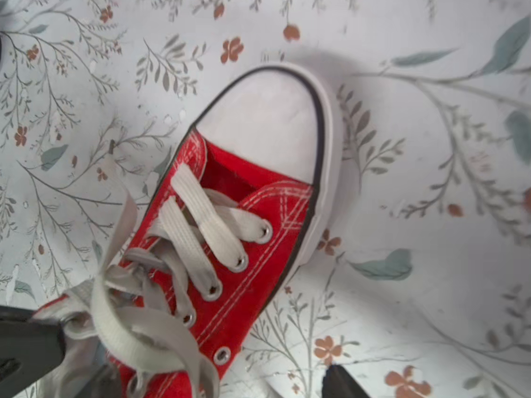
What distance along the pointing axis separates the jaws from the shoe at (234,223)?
2.2in

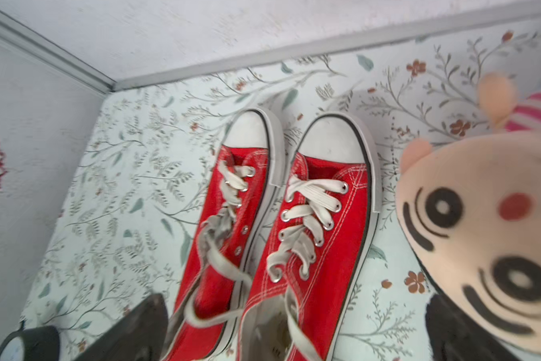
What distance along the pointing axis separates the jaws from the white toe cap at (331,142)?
6.8in

